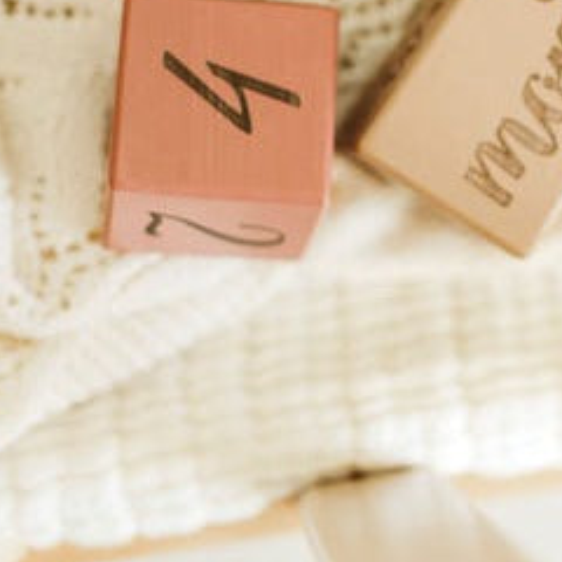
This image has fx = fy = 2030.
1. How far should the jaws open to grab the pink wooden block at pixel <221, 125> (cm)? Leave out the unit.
4
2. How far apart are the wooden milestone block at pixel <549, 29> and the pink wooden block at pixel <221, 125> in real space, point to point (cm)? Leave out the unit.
7
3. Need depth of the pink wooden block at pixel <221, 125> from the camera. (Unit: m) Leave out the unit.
0.35
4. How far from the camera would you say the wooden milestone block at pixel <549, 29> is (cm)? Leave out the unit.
38
